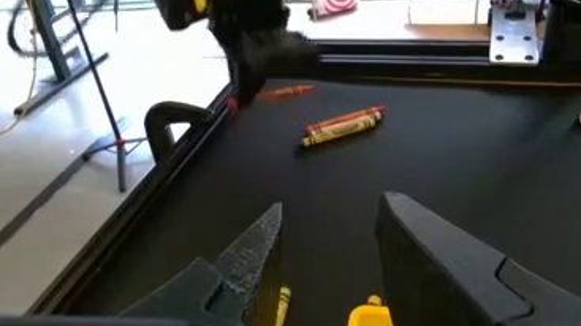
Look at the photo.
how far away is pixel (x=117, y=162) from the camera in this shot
Around 2.11 meters.
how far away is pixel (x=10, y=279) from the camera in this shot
Around 1.62 meters.
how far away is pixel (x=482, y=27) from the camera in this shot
Around 0.68 meters.
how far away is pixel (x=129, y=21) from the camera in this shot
Around 3.53 meters.
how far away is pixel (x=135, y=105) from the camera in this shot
Around 2.51 meters.
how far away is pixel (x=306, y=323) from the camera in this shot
Around 0.35 meters.
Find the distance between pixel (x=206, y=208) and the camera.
Around 0.46 meters.
